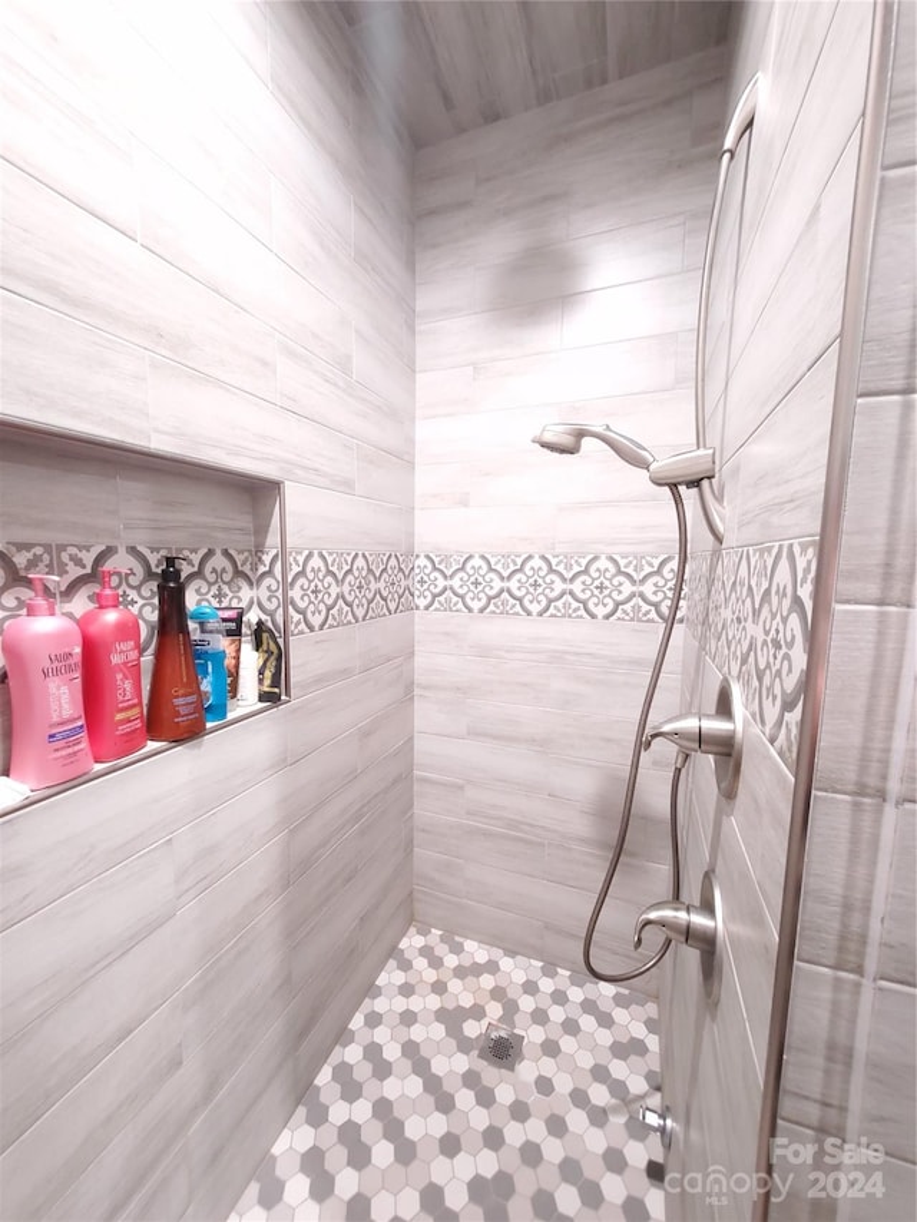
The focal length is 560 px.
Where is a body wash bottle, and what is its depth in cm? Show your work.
Position in the image: (174, 666)
Opposite edges: (171, 556), (175, 741)
Span in the image = √((175 − 171)² + (741 − 556)²) = 185 px
Physical span ≈ 25.5 cm
Depth = focal length × physical span ÷ span in the image = 560 × 25.5 ÷ 185 = 77.2 cm
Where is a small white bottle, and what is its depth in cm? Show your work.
Position in the image: (248, 669)
Opposite edges: (247, 619), (248, 704)
Span in the image = √((248 − 247)² + (704 − 619)²) = 85 px
Physical span ≈ 14.2 cm
Depth = focal length × physical span ÷ span in the image = 560 × 14.2 ÷ 85 = 93.6 cm
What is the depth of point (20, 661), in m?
0.624
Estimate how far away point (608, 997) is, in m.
1.295
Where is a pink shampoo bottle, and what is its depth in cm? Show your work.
Position in the image: (112, 675)
Opposite edges: (106, 569), (116, 758)
Span in the image = √((116 − 106)² + (758 − 569)²) = 189 px
Physical span ≈ 23.5 cm
Depth = focal length × physical span ÷ span in the image = 560 × 23.5 ÷ 189 = 69.6 cm
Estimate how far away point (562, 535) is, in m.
1.264
